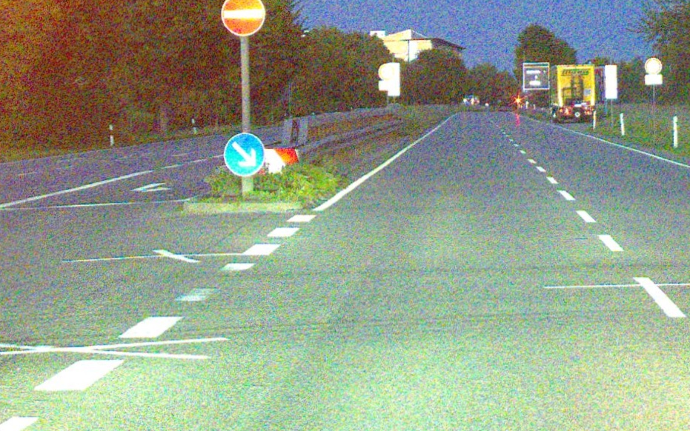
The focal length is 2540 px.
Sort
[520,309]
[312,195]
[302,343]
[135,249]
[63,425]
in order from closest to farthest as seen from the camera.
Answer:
[63,425]
[302,343]
[520,309]
[135,249]
[312,195]

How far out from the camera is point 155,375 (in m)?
14.3

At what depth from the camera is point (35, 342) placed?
53.2ft

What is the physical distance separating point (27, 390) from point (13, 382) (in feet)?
1.51

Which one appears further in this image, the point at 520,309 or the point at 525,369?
the point at 520,309

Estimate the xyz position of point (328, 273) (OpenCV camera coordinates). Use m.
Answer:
(-0.14, 0.51, 22.65)

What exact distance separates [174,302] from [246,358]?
4.14m

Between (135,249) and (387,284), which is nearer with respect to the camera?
(387,284)

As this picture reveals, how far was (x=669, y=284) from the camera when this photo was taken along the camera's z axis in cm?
2094

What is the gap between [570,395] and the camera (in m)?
13.1

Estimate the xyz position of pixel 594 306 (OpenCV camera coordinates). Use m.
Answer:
(1.85, 0.67, 18.77)

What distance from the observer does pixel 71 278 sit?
2199cm

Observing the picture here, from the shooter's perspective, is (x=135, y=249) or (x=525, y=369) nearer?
(x=525, y=369)

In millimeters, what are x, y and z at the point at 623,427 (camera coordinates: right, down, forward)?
(1299, 983, 11819)

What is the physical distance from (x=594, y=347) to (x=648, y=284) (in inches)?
208

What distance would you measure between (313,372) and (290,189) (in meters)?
22.3

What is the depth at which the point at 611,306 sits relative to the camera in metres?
18.7

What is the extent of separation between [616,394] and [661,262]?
10.6 m

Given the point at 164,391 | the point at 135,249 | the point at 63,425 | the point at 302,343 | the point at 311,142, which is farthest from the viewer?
the point at 311,142

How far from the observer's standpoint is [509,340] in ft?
53.1

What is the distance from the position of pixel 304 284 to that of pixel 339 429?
9.11 metres

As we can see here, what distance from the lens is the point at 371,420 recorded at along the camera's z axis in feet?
39.7

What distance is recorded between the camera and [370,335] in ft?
54.1
